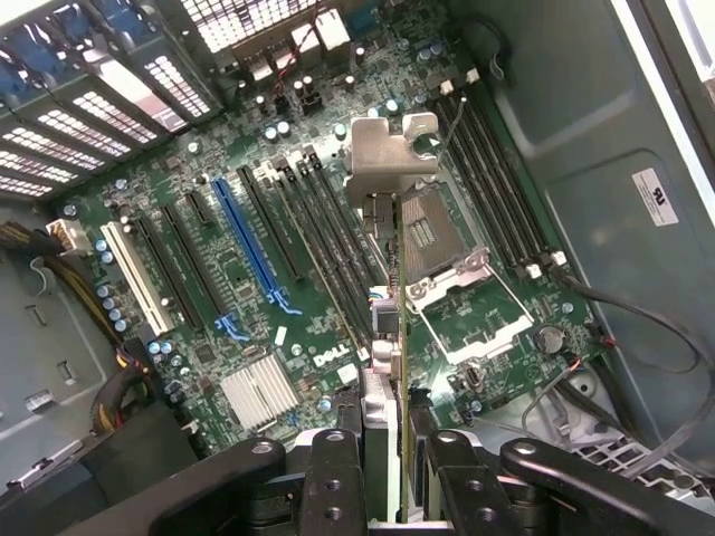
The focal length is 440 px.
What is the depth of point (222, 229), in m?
0.319
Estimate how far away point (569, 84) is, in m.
0.242
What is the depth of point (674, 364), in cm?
26.4
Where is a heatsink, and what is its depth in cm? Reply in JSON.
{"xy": [259, 393], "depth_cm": 31.8}
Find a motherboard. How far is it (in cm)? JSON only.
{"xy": [235, 259], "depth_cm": 32.0}
